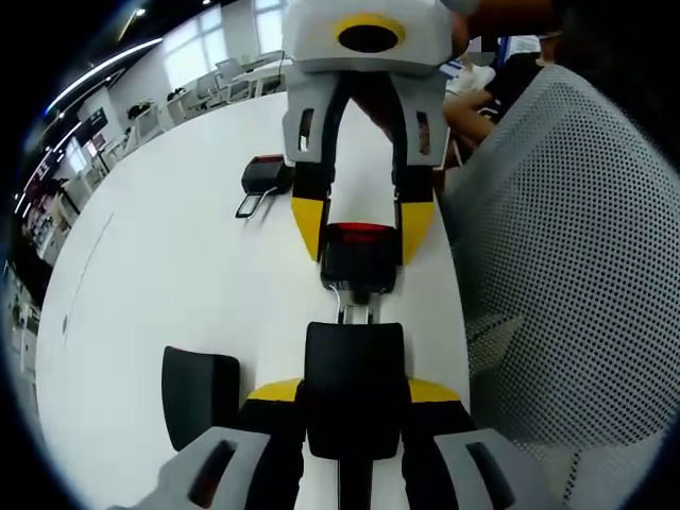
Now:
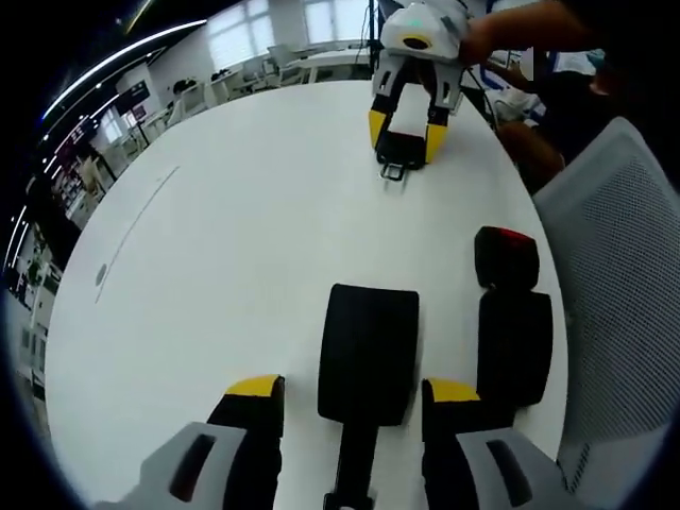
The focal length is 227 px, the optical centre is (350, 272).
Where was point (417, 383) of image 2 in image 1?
hidden
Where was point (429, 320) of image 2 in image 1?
[262, 358]
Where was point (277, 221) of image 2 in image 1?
[160, 263]
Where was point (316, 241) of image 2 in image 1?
[181, 281]
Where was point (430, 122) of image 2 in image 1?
moved
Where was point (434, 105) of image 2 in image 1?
moved
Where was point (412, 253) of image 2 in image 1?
[254, 284]
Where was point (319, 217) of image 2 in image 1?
[187, 255]
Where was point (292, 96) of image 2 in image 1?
[214, 118]
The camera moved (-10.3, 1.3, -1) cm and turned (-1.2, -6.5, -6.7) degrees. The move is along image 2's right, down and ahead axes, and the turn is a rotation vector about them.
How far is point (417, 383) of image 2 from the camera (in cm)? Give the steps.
In image 1: hidden, so can't triangulate
Estimated depth ≈ 12.9 cm
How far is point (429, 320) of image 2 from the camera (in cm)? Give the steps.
In image 1: (262, 358)
Lens distortion: too large to triangulate
Estimated depth ≈ 14.9 cm
